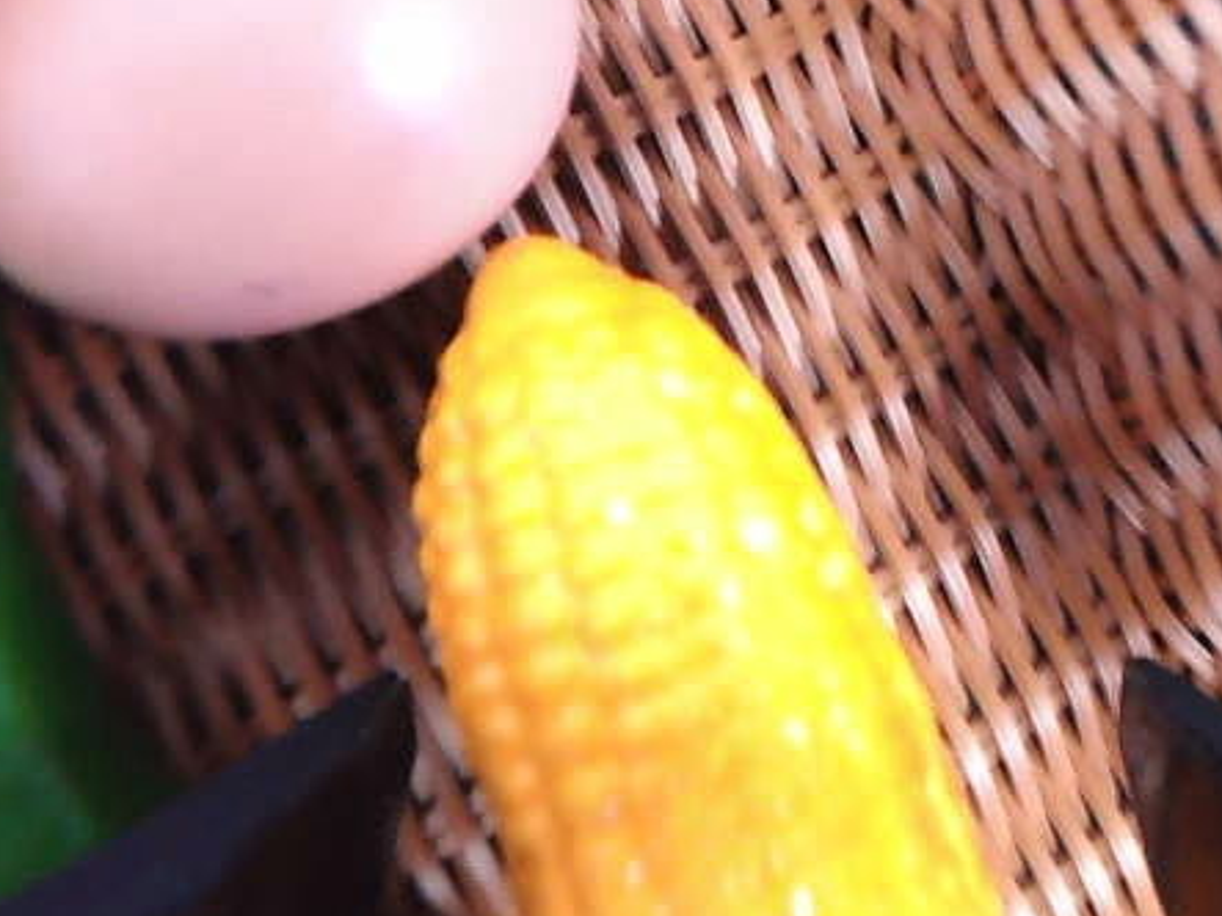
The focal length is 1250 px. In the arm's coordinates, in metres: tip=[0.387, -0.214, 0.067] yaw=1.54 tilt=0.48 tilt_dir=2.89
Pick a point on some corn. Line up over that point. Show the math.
Corn: pixel (699, 677)
Going straight down, the gripper lands at: (781, 700)
Gap right in the image ≈ -0.009 m
Gap up in the image ≈ 0.004 m
Image right, in the arm's axes = (cos(yaw), sin(yaw)) = (cos(1.54), sin(1.54)) = (0.031, 1.000)
Image up, in the arm's axes = (-sin(yaw), cos(yaw)) = (-1.000, 0.031)
Move = gap right · image right + gap up · image up = -0.009 · (0.031, 1.000) + 0.004 · (-1.000, 0.031) = (-0.004, -0.009) m
Target = tip + move = (0.387, -0.214) + (-0.004, -0.009) = (0.383, -0.223) m
Distance to move = √((-0.004)² + (-0.009)²) = 0.010 m
Lined up before the move (within 0.02 m)? 0.010 < 0.02, so yes
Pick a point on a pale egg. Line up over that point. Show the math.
Pale egg: pixel (257, 67)
Going straight down, the gripper lands at: (781, 700)
Gap right in the image ≈ -0.048 m
Gap up in the image ≈ 0.057 m
Image right, in the arm's axes = (cos(yaw), sin(yaw)) = (cos(1.54), sin(1.54)) = (0.031, 1.000)
Image up, in the arm's axes = (-sin(yaw), cos(yaw)) = (-1.000, 0.031)
Move = gap right · image right + gap up · image up = -0.048 · (0.031, 1.000) + 0.057 · (-1.000, 0.031) = (-0.058, -0.046) m
Target = tip + move = (0.387, -0.214) + (-0.058, -0.046) = (0.329, -0.260) m
Distance to move = √((-0.058)² + (-0.046)²) = 0.074 m
Lined up before the move (within 0.02 m)? 0.074 ≥ 0.02, so no
